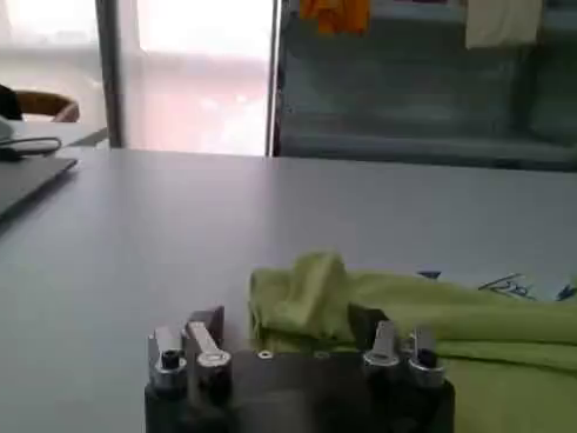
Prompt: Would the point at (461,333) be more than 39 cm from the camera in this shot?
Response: No

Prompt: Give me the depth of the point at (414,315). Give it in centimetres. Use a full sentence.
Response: The point at (414,315) sits 23.8 cm from the camera.

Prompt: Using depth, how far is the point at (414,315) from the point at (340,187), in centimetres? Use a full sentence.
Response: The vector from the point at (414,315) to the point at (340,187) has a length of 27.5 cm.

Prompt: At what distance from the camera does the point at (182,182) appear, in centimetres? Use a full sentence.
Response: The depth of the point at (182,182) is 47.0 cm.

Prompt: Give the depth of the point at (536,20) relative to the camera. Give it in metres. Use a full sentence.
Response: From the viewpoint of this photo, the point at (536,20) is 1.082 m away.

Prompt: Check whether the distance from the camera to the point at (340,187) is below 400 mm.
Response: No

